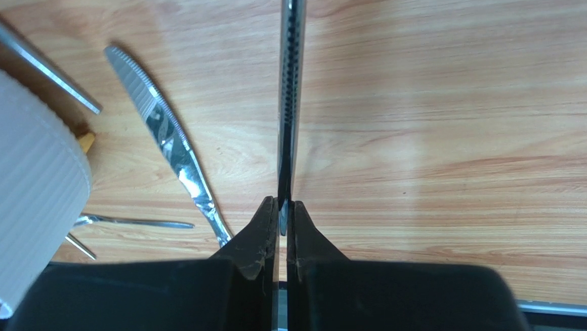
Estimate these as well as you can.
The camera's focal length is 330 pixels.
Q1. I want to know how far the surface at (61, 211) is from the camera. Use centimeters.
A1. Around 15.4cm.

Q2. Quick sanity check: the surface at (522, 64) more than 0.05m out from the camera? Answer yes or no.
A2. Yes.

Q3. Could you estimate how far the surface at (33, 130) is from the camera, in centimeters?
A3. Roughly 13.9cm.

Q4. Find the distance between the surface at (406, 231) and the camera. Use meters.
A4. The camera is 0.218m from the surface at (406, 231).

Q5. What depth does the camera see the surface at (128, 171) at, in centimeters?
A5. The camera is 22.2cm from the surface at (128, 171).

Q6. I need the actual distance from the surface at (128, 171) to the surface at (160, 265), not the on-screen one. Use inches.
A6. Roughly 8.4in.

